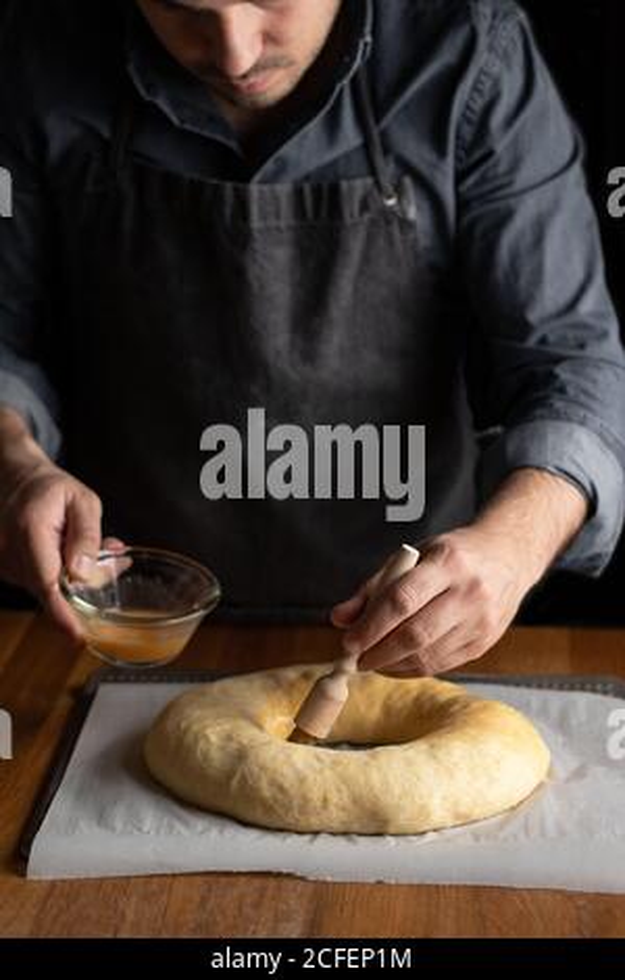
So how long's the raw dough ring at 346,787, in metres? It's about 0.28 m long.
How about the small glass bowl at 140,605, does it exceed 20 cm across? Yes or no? no
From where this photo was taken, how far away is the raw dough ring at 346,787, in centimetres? 169 cm or so.
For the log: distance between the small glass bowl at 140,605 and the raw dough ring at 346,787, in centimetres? I'd say 33 cm.
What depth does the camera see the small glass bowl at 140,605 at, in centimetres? Depth: 196 cm.
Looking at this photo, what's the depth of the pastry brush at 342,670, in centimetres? 173 cm, roughly.
